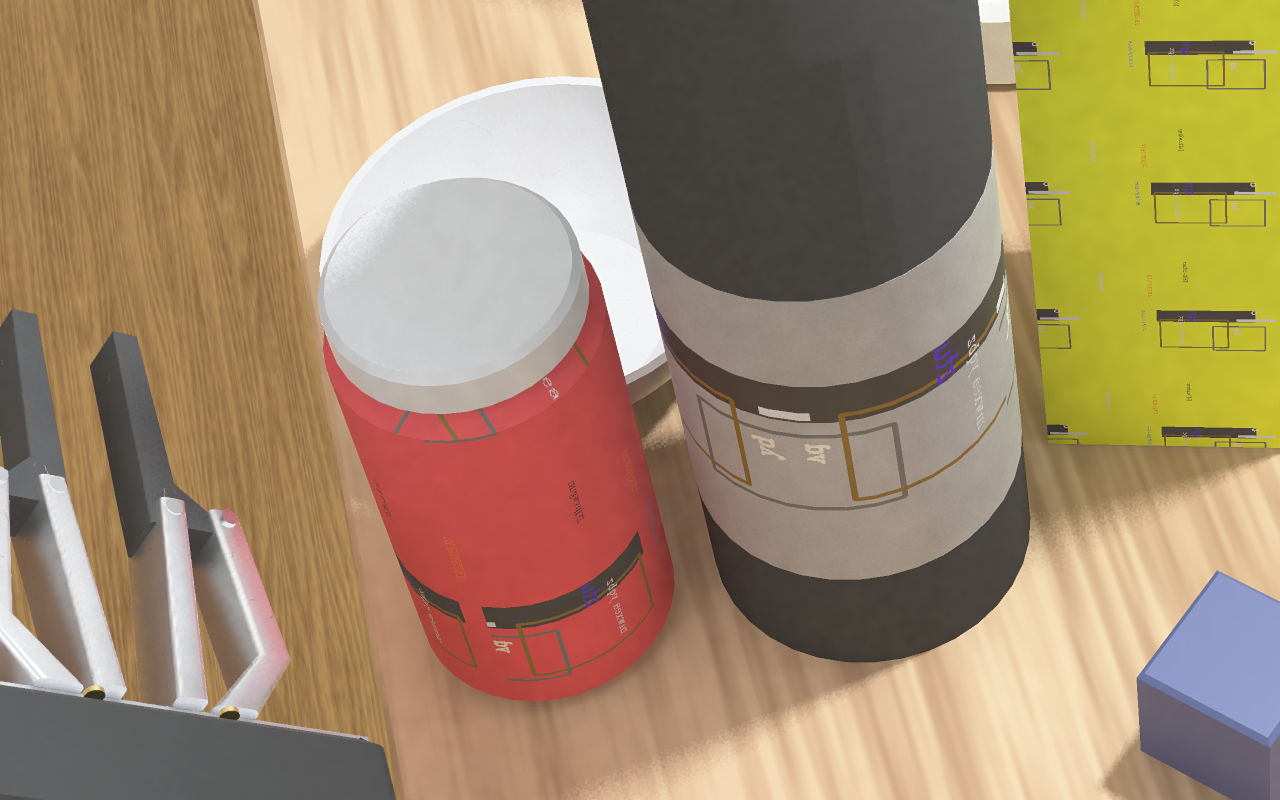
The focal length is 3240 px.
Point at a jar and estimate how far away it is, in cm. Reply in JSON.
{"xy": [498, 436], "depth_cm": 78.0}
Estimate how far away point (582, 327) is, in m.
0.790
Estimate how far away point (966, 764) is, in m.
0.847
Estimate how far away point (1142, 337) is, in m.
0.861
